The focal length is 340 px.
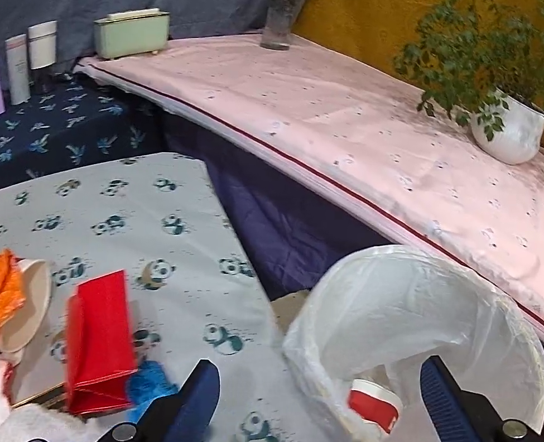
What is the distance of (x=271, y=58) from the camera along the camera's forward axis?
87.1 centimetres

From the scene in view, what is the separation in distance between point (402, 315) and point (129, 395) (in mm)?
319

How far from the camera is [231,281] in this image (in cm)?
30.1

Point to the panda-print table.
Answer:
(183, 243)

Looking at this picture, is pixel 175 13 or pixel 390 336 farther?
pixel 175 13

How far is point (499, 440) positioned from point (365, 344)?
37.8cm

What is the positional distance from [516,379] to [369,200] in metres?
0.260

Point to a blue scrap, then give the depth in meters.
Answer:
(152,382), 0.194 meters

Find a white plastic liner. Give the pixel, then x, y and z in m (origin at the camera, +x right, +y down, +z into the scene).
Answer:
(406,298), at (0.157, 0.089, 0.373)

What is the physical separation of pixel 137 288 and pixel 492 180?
0.553 m

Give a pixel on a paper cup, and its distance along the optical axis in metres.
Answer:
(32, 304), 0.244 metres

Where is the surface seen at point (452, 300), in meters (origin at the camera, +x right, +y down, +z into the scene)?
(0.205, 0.087, 0.345)

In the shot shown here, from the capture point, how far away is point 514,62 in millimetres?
525

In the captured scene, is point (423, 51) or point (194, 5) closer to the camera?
point (423, 51)

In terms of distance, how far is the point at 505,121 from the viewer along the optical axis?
53.1 cm

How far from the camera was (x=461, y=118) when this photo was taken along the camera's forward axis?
583mm

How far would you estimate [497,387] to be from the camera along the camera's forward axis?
0.915ft

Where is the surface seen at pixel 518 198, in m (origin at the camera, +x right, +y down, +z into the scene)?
(0.406, -0.052, 0.467)

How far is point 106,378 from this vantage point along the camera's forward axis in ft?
0.571

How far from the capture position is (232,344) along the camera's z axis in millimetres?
248

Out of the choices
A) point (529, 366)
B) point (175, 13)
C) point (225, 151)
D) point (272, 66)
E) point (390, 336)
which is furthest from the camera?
point (175, 13)

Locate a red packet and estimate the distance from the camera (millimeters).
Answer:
[102, 343], 191 millimeters
